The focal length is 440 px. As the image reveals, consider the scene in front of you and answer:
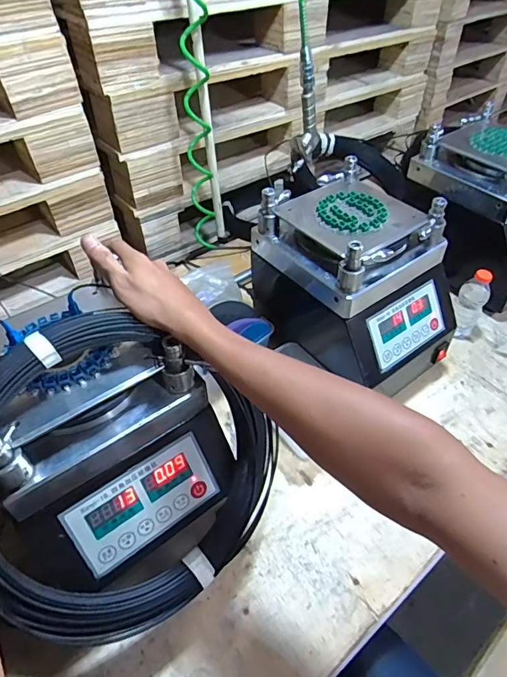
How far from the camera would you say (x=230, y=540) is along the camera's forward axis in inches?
19.80

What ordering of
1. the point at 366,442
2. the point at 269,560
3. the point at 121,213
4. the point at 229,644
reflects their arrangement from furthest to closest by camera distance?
1. the point at 121,213
2. the point at 269,560
3. the point at 229,644
4. the point at 366,442

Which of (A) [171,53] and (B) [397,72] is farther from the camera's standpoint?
(B) [397,72]

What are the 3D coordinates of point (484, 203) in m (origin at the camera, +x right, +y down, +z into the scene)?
(0.456, -0.266, 0.847)

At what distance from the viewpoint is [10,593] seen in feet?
1.32

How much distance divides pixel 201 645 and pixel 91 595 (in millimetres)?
162

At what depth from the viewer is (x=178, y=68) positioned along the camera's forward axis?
905mm

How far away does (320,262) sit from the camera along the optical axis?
2.095ft

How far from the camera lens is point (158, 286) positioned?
44.5 centimetres

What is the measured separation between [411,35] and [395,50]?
0.06 metres

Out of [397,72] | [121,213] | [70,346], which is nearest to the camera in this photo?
[70,346]

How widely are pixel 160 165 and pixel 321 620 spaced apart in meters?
0.89

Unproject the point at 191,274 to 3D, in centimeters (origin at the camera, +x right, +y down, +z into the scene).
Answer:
(-10.3, -10.8, 74.8)

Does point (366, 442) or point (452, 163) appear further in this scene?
point (452, 163)

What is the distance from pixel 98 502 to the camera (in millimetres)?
465

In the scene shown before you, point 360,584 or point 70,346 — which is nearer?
point 70,346

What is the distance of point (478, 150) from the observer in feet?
2.61

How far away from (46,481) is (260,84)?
110.4cm

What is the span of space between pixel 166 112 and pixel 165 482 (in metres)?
0.77

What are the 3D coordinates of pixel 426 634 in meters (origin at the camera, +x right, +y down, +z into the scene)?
(0.324, 0.547, 0.824)

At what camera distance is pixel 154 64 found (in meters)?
0.87

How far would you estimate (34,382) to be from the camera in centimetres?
43.7

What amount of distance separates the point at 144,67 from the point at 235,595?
3.000 ft
